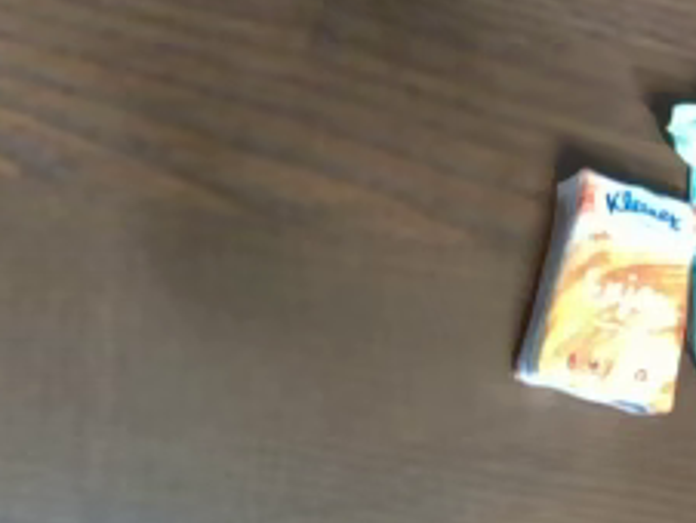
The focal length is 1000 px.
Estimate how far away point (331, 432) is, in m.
0.35
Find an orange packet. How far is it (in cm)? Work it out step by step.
Position in the image: (608, 321)
Opposite edges: (591, 399), (640, 189)
Size in pixels = √((640 − 591)² + (399 − 189)²) = 216 px
Actual size ≈ 7.3 cm
Distance = focal length × actual size ÷ size in pixels = 1000 × 7.3 ÷ 216 = 33.8 cm
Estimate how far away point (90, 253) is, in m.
0.34
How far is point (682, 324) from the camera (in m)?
0.34
